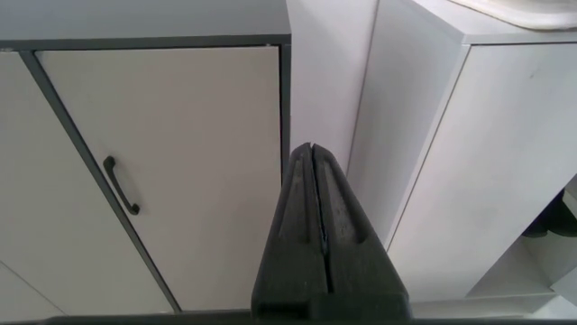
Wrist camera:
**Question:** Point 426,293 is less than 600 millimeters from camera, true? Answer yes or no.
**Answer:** No

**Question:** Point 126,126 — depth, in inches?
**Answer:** Maybe 14.9 inches.

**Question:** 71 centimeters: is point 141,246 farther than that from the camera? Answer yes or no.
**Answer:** No

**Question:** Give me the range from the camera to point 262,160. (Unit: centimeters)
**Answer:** About 43.3 centimeters.

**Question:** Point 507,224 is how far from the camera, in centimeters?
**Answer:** 57.7 centimeters, roughly.

